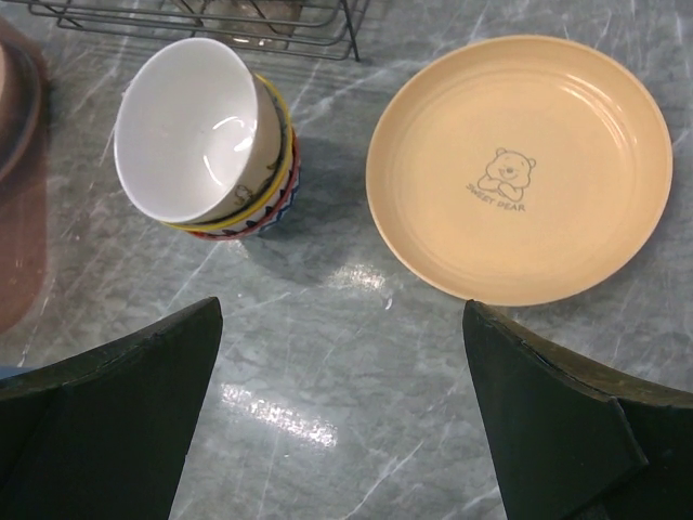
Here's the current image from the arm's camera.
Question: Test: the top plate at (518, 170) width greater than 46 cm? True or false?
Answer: false

